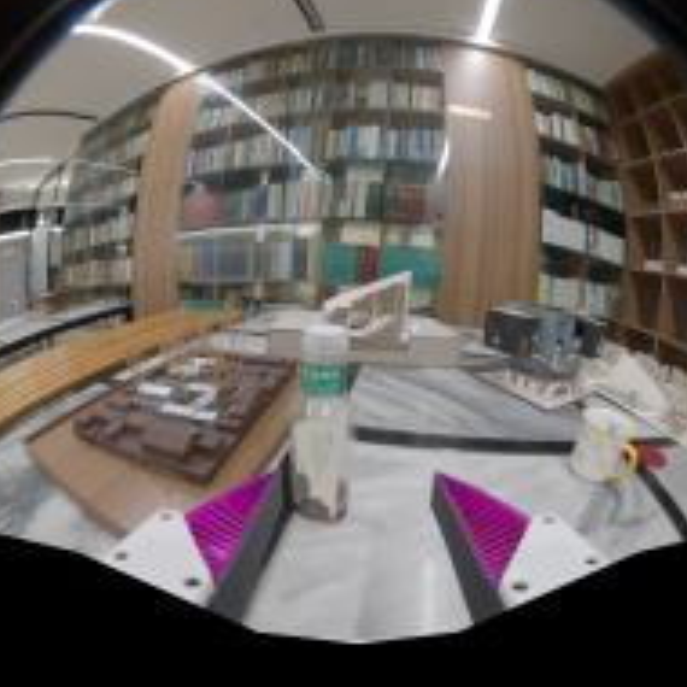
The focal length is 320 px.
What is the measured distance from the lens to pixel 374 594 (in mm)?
210

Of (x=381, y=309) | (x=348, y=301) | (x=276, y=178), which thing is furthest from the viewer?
(x=276, y=178)

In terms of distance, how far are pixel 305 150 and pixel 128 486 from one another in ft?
8.180

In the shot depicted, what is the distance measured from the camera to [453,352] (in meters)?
0.847

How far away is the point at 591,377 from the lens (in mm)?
771

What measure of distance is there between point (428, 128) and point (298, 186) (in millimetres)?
1134

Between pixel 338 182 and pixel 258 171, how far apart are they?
68.7 centimetres

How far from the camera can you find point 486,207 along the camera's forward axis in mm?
1990

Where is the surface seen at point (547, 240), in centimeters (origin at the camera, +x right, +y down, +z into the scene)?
(154.5, -81.2, 195.3)

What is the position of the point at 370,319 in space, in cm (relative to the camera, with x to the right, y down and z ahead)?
(7.9, -6.9, 92.2)

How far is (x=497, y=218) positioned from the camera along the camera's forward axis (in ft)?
6.543

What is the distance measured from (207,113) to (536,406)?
3.281 meters

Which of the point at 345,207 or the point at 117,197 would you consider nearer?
the point at 345,207

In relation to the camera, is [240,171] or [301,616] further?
[240,171]

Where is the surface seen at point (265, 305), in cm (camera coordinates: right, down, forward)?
(-63.9, -31.5, 253.6)

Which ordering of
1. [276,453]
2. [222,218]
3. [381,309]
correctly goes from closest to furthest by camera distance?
1. [276,453]
2. [381,309]
3. [222,218]

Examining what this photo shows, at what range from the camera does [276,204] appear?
2.281 m

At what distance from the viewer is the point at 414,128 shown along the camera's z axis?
2.014 metres

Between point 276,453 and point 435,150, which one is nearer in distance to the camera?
point 276,453

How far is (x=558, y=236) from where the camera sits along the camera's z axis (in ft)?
6.316

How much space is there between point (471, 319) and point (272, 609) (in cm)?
229.0

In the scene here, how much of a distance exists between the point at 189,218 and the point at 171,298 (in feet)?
2.483

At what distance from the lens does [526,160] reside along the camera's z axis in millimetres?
1819
